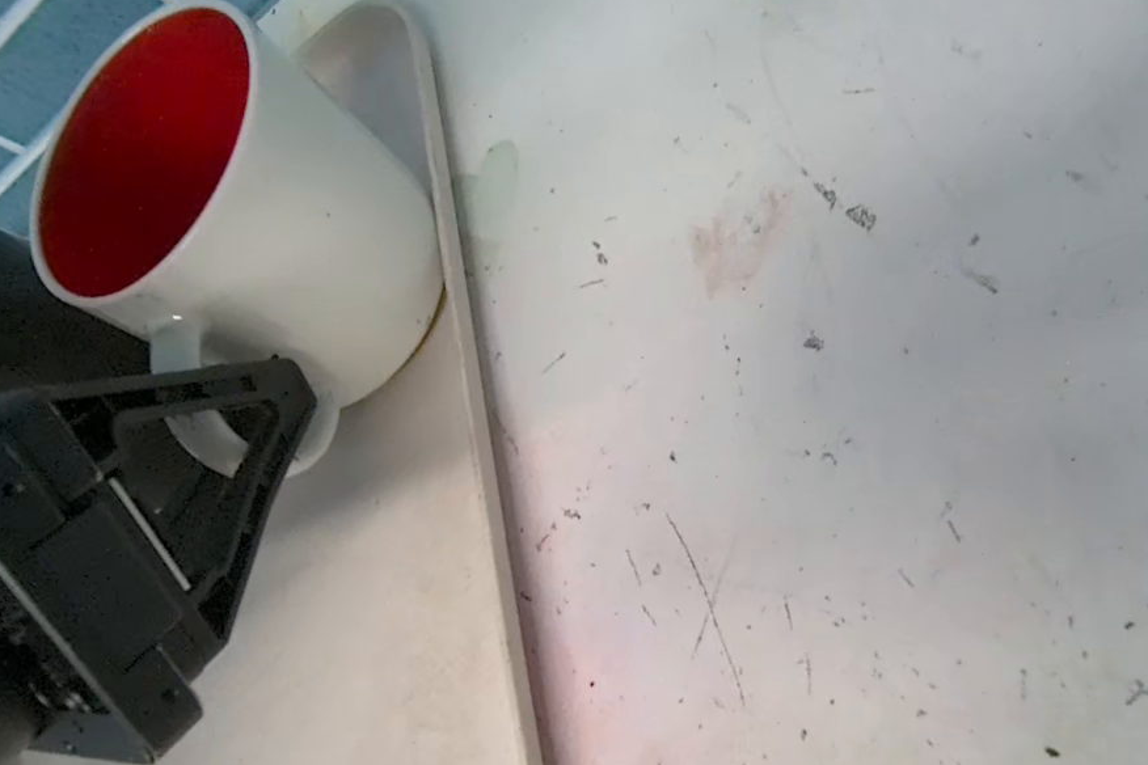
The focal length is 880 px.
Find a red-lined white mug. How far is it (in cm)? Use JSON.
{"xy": [235, 222], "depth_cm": 23.6}
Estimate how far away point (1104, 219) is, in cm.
19.7
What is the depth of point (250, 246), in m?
0.241
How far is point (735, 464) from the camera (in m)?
0.230
